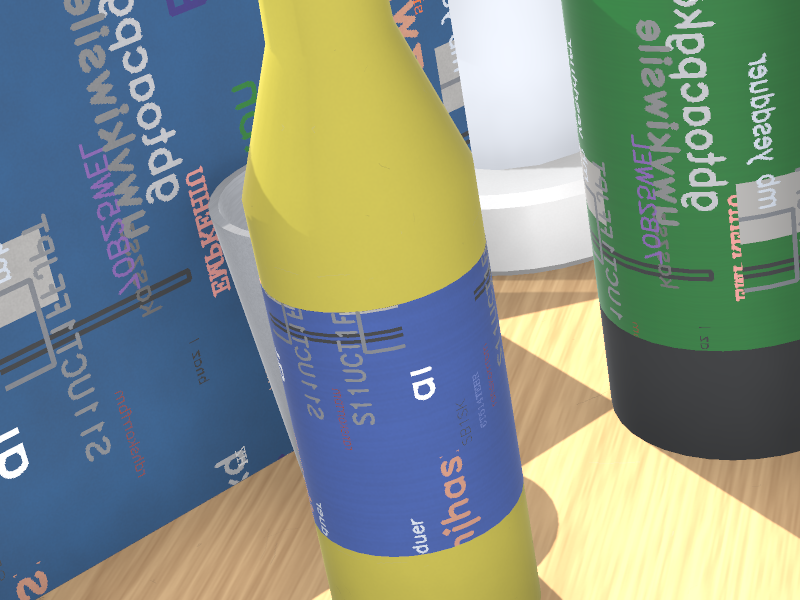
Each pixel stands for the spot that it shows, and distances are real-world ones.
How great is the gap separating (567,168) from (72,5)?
244 mm

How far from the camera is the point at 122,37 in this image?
1.683 ft

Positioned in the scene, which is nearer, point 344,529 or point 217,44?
point 344,529

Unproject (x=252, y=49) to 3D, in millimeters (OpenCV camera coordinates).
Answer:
(-45, -77, 543)

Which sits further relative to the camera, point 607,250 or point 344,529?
point 607,250

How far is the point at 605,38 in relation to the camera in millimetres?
504

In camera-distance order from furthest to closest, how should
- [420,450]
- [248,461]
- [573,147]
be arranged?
[573,147], [248,461], [420,450]

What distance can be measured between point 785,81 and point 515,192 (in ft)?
0.618

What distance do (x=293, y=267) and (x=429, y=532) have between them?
8.3 cm

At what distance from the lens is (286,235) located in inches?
16.95

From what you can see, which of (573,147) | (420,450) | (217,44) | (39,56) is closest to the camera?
(420,450)

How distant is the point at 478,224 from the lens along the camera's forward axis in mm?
448

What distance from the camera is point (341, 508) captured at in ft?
1.540

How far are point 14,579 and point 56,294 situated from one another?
9.1 cm

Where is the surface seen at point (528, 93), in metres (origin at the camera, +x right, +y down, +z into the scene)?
(0.049, -0.079, 0.676)

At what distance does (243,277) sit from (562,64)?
0.209 m

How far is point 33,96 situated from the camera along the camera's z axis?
0.500 metres

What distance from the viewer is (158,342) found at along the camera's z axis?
0.551 meters

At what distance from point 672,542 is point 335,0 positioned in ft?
0.666

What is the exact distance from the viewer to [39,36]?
1.627ft

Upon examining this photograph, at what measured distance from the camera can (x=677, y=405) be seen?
55.2 centimetres

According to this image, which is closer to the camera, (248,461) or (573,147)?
(248,461)

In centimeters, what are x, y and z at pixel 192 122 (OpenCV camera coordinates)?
(-6.3, -5.4, 53.7)
